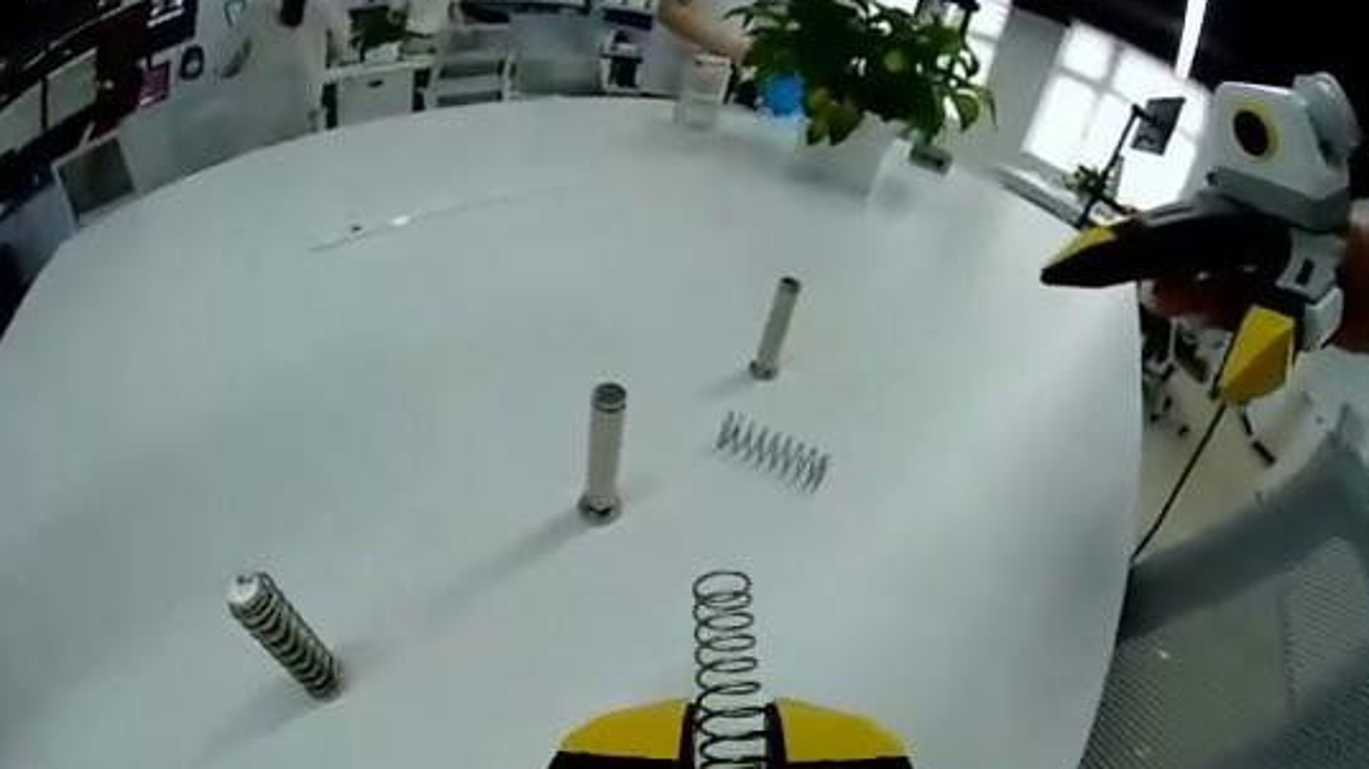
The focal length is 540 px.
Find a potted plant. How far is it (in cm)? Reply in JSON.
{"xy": [882, 72], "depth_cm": 57.0}
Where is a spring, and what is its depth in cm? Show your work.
Location: (790, 458)
Opposite edges: (720, 427), (824, 475)
Span in pixels = √((824 - 720)² + (475 - 427)²) = 115 px
Real span ≈ 5.4 cm
Distance = focal length · real span / span in pixels = 540 · 5.4 / 115 = 25.4 cm
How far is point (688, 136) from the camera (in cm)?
78.6
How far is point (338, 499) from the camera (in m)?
0.176
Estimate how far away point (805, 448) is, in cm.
26.6
